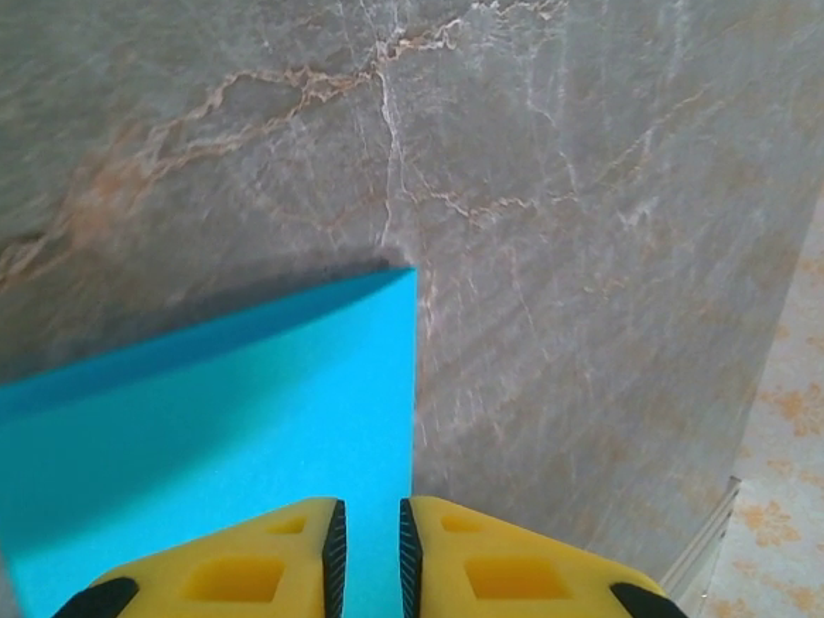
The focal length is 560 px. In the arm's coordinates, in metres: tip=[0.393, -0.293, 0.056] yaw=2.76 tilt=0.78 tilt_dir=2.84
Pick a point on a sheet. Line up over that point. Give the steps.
Sheet: pixel (188, 440)
Going straight down, the gripper lands at: (259, 437)
Error right in the picture ≈ -0.014 m
Error up in the picture ≈ 0.006 m
Picture right, in the arm's axes = (cos(yaw), sin(yaw)) = (cos(2.76), sin(2.76)) = (-0.928, 0.372)
Picture up, in the arm's axes = (-sin(yaw), cos(yaw)) = (-0.372, -0.928)
Move = error right · picture right + error up · picture up = -0.014 · (-0.928, 0.372) + 0.006 · (-0.372, -0.928) = (0.011, -0.011) m
Target = tip + move = (0.393, -0.293) + (0.011, -0.011) = (0.404, -0.304) m
Length of the move = √(0.011² + (-0.011)²) = 0.016 m
Lined up before the move (within 0.02 m)? 0.016 < 0.02, so yes
